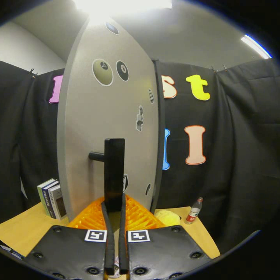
How far away from the viewer does the point at (x=152, y=219) sit?
[A] 167 millimetres
[B] 83 millimetres
Answer: [B]
checking depth order, the point at (x=54, y=182) or the point at (x=212, y=92) nearer the camera?
[A] the point at (x=212, y=92)
[B] the point at (x=54, y=182)
Answer: [B]
please estimate depth for the point at (x=46, y=85)
[A] 1219 millimetres
[B] 1917 millimetres
[C] 775 millimetres
Answer: [C]
How far are the point at (x=176, y=128) and the point at (x=152, y=219) from each other?
[A] 444 millimetres
[B] 781 millimetres
Answer: [B]
Can you tell how far the point at (x=176, y=128) is from the camera?
[A] 814 millimetres
[B] 478 millimetres
Answer: [A]
Please compute the straight-line distance between the point at (x=54, y=182) and the point at (x=199, y=83).
[A] 1254 millimetres
[B] 2234 millimetres
Answer: [A]
